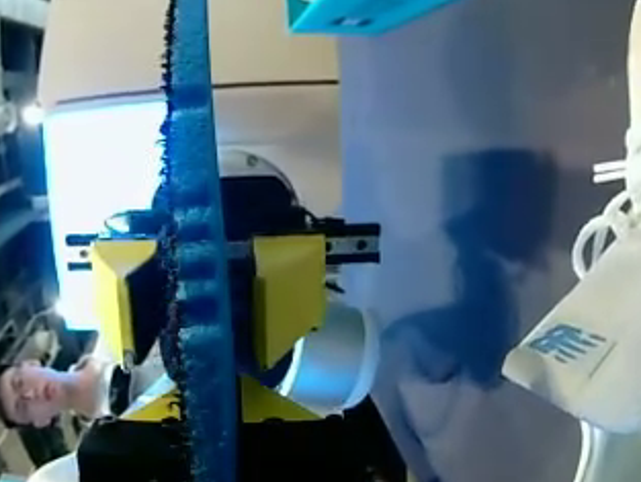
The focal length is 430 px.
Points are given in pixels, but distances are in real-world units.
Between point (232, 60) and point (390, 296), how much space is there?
59.51 inches

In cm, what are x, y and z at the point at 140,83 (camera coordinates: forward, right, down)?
(173.0, -79.1, -71.7)

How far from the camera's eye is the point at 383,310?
0.747 meters

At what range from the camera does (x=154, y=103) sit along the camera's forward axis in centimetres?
169.6

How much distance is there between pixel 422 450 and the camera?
0.565 metres

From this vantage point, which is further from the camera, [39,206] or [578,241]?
[39,206]

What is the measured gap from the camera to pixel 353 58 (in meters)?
0.762

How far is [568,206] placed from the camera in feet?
0.980

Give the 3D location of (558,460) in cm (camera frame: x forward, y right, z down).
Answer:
(29.4, 21.3, 18.3)

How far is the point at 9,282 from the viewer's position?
19.311 ft

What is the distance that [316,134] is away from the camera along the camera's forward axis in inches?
78.55

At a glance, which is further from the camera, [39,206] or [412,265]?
[39,206]

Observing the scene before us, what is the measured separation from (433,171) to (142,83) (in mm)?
1646

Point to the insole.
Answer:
[191,228]

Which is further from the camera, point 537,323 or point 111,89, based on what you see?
point 111,89

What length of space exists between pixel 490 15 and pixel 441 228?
258 millimetres

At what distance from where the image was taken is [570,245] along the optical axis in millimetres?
300

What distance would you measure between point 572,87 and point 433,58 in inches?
9.37
